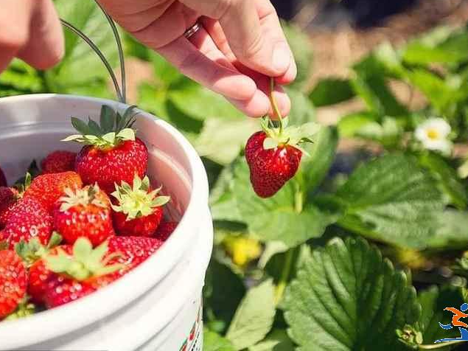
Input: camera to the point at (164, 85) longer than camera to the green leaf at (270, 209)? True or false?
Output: true
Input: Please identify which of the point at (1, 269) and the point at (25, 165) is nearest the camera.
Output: the point at (1, 269)
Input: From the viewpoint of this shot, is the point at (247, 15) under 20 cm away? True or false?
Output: false
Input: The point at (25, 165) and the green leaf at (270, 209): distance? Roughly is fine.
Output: about 13 cm
